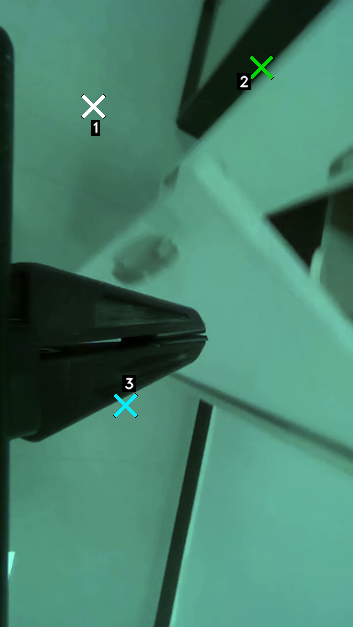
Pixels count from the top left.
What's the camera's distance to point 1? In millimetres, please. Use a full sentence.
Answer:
Point 1 has a depth from the camera of 880 mm.
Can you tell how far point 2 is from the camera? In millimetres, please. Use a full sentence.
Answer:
The range from the camera to point 2 is 750 mm.
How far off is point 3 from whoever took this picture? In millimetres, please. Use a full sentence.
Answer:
From where the picture was taken, point 3 is about 862 mm away.
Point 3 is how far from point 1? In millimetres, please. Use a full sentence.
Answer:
The actual distance between point 1 and point 3 is close to 821 mm.
